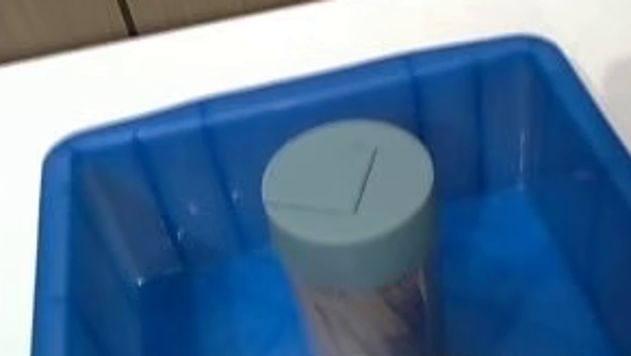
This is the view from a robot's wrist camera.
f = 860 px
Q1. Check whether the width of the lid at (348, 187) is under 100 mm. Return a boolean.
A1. True

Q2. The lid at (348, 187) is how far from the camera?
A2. Roughly 0.228 m.

